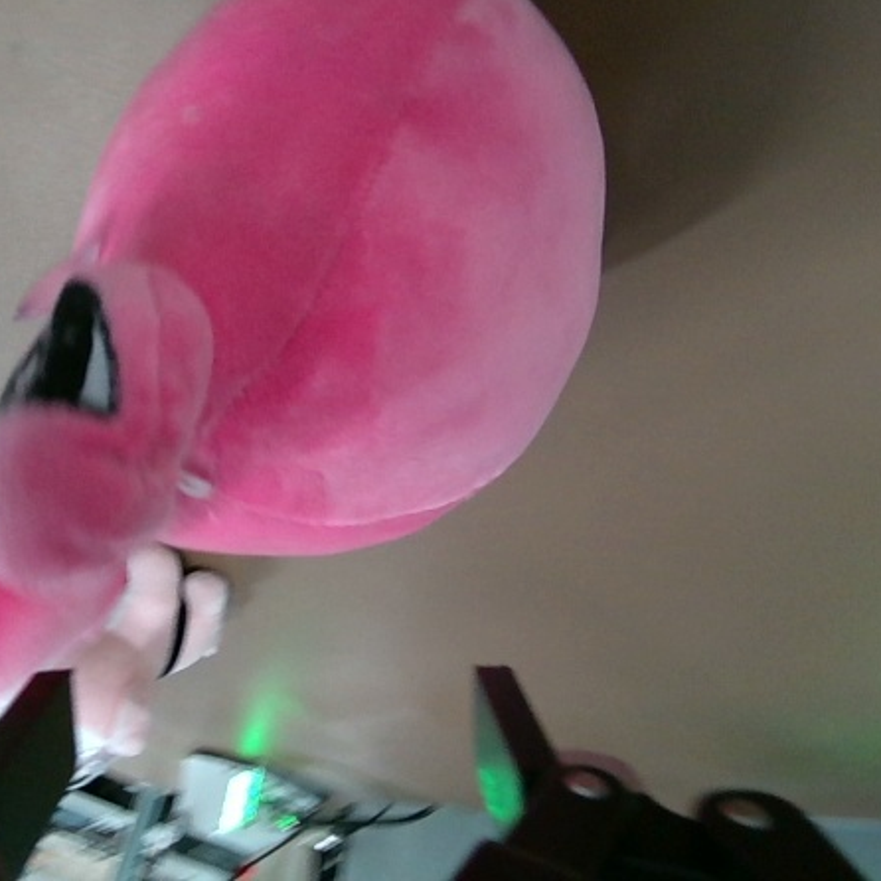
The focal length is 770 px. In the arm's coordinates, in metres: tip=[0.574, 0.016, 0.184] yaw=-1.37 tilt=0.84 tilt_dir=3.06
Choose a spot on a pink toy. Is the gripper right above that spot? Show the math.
Pink toy: at (319, 307)
Spot straight below the gripper: (440, 189)
Offset right in the image ≈ -0.005 m
Offset up in the image ≈ 0.065 m (as if seen from straight overhead; perspective puts the point's pixel below the landing spot)
Image right, in the arm's axes = (cos(yaw), sin(yaw)) = (cos(-1.37), sin(-1.37)) = (0.199, -0.980)
Image up, in the arm's axes = (-sin(yaw), cos(yaw)) = (0.980, 0.199)
Move = offset right × image right + offset up × image up = -0.005 × (0.199, -0.980) + 0.065 × (0.980, 0.199) = (0.063, 0.018) m
New position = tip + move = (0.574, 0.016) + (0.063, 0.018) = (0.637, 0.034) m
Distance to move = √(0.063² + 0.018²) = 0.066 m
Lined up (within 0.02 m)? 0.066 ≥ 0.02, so no
